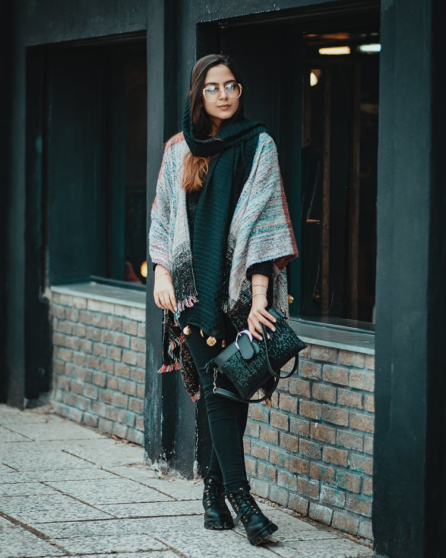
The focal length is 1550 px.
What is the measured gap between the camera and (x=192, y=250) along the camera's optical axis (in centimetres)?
663

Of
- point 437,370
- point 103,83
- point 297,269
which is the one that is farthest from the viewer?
point 103,83

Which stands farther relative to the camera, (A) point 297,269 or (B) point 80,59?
(B) point 80,59

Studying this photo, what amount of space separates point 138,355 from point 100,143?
205 cm

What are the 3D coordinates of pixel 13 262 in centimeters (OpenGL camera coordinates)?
(-151, 12, -1119)

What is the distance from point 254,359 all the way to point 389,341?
0.55 meters

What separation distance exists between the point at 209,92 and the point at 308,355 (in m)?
1.50

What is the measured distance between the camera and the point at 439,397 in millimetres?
6085

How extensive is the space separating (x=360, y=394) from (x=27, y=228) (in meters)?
4.54

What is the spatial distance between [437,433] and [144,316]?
3682mm

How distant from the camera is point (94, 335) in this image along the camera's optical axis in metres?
10.4

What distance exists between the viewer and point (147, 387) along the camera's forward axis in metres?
8.80

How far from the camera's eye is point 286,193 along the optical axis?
27.1 ft

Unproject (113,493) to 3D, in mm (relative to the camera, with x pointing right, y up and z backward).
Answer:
(-553, -1086, -7862)

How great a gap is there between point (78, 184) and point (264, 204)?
4.84 meters

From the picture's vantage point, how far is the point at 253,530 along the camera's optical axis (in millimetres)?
6468

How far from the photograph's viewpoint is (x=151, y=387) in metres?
8.72

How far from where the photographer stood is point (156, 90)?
851cm

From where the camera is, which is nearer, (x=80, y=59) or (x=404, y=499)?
(x=404, y=499)

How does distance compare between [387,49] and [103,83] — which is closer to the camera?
[387,49]

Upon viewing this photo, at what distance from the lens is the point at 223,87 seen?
6589 mm

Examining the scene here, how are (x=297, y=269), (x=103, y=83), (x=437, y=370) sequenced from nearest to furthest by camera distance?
(x=437, y=370) < (x=297, y=269) < (x=103, y=83)

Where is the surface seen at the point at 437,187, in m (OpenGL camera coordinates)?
(0.82, 0.35, -5.93)
